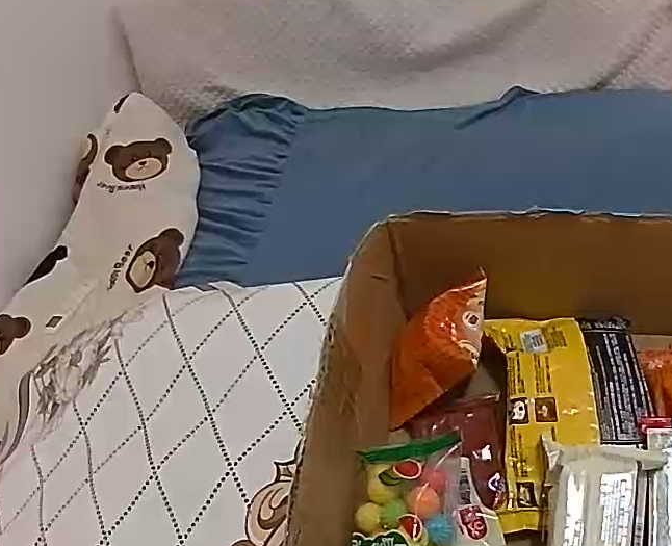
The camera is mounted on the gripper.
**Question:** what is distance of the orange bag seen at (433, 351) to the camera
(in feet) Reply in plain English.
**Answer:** It's about 1.3 ft away.

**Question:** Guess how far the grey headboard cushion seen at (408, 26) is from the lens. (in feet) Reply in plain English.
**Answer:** That's 5.2 ft.

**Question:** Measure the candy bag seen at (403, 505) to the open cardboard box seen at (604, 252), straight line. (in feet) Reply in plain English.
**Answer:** Around 0.7 ft, point to point.

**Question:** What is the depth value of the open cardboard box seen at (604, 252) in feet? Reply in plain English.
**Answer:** Maybe 1.3 ft.

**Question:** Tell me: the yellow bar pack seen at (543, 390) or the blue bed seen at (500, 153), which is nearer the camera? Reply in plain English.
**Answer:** The yellow bar pack is in front.

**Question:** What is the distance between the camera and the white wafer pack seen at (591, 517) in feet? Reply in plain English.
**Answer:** Depth: 1.0 ft.

